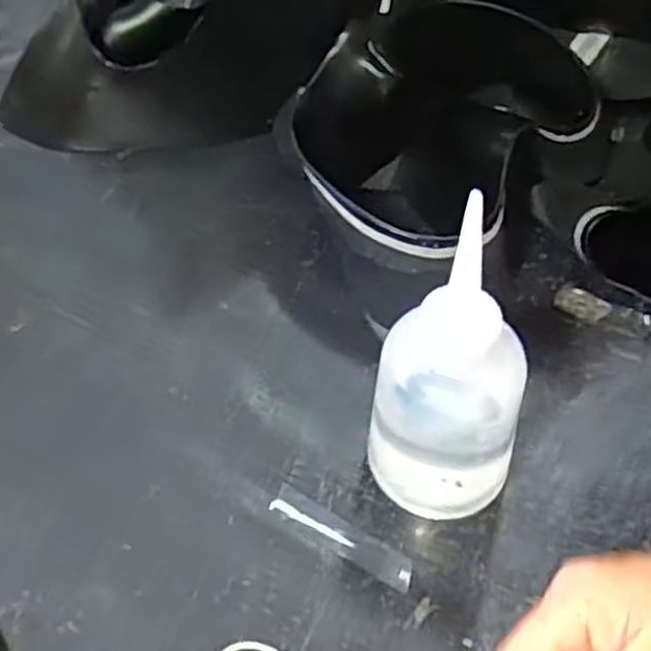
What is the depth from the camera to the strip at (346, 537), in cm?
34.6
